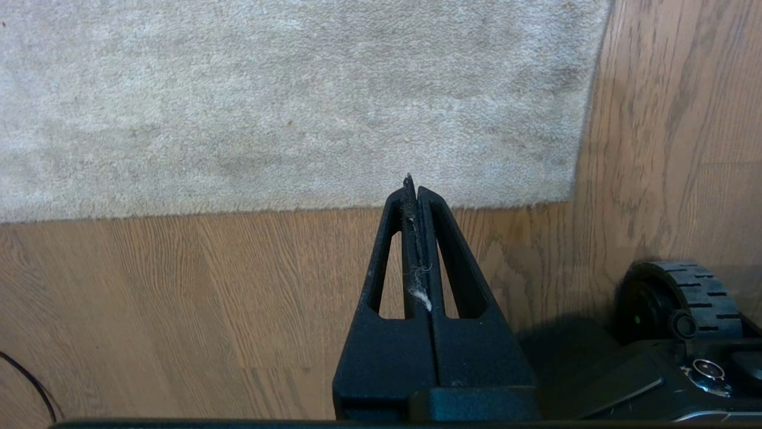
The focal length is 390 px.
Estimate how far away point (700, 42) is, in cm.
40.7
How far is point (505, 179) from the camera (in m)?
0.455
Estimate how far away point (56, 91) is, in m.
0.444
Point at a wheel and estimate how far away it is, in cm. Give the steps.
Location: (665, 288)
Edge pixels: (615, 303), (732, 297)
Apparent span = √((732 - 615)² + (303 - 297)²) = 117 px
Physical span ≈ 14.0 cm
Depth = focal length × physical span / apparent span = 390 × 14.0 / 117 = 46.7 cm
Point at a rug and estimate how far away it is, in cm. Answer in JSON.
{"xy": [205, 106], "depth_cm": 44.4}
